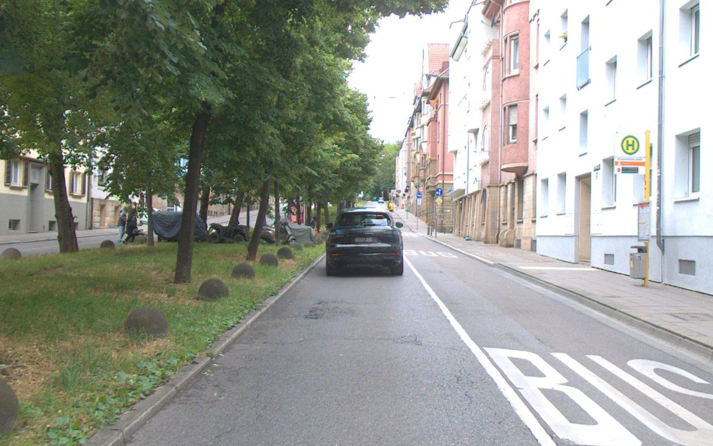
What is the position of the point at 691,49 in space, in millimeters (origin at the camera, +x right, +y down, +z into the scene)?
(7570, -3744, 17402)

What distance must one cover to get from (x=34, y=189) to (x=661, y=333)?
40.4 metres

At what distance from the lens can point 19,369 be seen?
6.71 metres

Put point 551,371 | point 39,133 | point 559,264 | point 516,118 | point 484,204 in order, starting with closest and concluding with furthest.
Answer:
1. point 551,371
2. point 39,133
3. point 559,264
4. point 516,118
5. point 484,204

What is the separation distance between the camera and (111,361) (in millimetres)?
7231

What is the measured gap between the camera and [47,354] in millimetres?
7371

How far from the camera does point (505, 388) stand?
706cm

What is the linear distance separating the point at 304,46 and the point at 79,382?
1164cm

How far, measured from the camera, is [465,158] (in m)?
55.7

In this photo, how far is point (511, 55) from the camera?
37603mm

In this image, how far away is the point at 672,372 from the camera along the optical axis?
8.42 meters

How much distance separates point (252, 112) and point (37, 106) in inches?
147

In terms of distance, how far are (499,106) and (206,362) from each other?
38.6 metres

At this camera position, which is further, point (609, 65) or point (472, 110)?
point (472, 110)

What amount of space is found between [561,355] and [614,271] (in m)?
13.8

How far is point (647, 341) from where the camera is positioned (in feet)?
35.8

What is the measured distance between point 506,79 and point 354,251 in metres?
21.5

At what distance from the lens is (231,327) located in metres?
10.1

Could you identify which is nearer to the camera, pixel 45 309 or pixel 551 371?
pixel 551 371

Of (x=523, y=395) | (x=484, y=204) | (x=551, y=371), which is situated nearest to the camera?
(x=523, y=395)

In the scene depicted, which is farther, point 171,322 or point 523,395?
point 171,322

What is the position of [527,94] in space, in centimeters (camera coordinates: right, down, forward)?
(805, -574, 3662)

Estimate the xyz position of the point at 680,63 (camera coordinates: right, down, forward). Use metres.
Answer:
(7.32, -3.43, 17.44)
